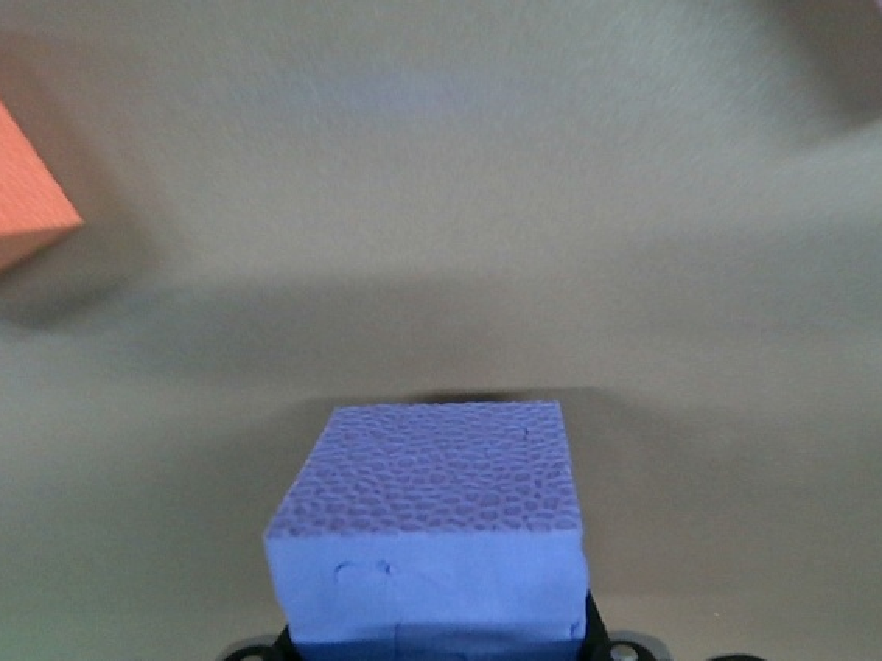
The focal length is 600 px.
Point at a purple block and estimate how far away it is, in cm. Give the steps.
Pixel: (425, 532)
Opposite edges: (273, 578), (586, 572)
Apparent size = √((586 − 273)² + (578 − 572)²) = 313 px
Real size ≈ 5.5 cm
Distance from the camera = focal length × real size / apparent size = 600 × 5.5 / 313 = 10.5 cm
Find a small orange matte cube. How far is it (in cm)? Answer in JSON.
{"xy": [35, 213], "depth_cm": 16.2}
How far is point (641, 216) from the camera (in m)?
0.165
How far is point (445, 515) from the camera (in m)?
0.107
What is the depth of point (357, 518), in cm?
10.7
